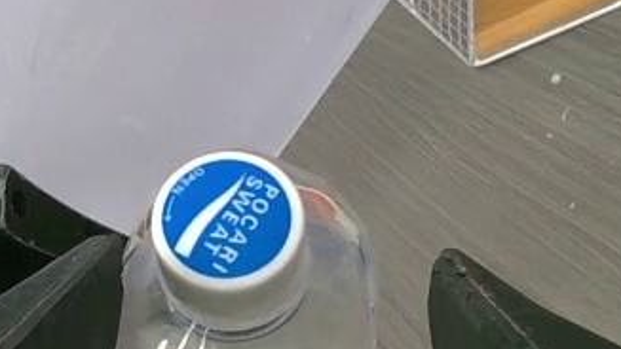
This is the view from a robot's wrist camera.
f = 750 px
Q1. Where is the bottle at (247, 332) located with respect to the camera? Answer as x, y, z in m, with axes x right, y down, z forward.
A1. -0.008, 0.034, 0.158

